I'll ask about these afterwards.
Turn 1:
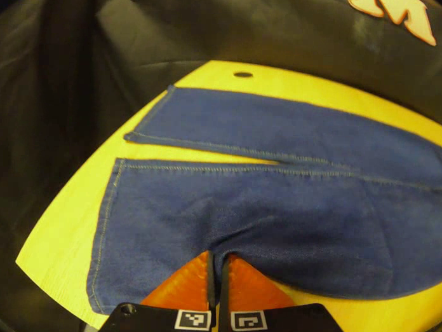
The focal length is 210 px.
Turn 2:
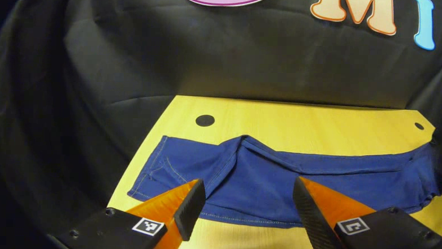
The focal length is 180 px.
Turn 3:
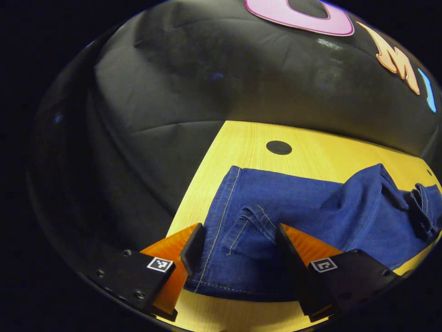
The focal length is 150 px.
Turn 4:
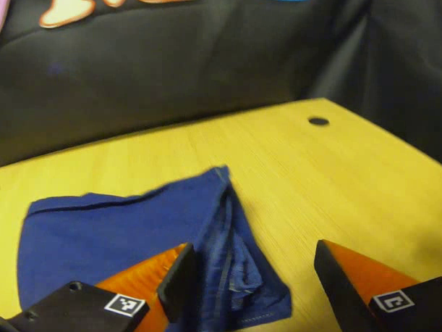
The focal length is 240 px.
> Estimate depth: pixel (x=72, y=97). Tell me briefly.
Approximately 40.1 cm.
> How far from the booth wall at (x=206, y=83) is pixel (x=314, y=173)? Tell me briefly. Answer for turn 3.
Estimated: 34.0 cm.
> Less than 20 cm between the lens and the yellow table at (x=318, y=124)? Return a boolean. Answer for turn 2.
False
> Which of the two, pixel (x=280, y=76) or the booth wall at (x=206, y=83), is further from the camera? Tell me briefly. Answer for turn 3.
The booth wall at (x=206, y=83), by depth.
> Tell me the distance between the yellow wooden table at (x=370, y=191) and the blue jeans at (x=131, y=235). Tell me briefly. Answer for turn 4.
Somewhere around 35.0 cm.
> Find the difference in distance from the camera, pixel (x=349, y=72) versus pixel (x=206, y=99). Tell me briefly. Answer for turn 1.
It's 13.4 cm deeper.
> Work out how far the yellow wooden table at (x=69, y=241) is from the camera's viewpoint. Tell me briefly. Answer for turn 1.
Estimated at 13.8 cm.
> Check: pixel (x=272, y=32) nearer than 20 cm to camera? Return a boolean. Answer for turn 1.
False
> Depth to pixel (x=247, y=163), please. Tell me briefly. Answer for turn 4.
40.0 cm from the camera.
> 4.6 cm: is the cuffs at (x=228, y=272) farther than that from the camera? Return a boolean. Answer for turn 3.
True
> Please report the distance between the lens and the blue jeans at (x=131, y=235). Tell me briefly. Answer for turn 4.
Its depth is about 26.5 cm.
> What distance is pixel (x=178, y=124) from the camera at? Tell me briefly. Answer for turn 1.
About 27.0 cm from the camera.
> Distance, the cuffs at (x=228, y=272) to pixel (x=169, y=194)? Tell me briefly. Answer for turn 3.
Looks like 53.1 cm.
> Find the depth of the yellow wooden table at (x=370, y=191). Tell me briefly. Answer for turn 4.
That's 30.4 cm.
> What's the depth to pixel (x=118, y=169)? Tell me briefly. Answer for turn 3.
43.6 cm.
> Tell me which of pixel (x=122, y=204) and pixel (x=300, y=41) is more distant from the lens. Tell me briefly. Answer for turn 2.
Pixel (x=300, y=41) is further away.
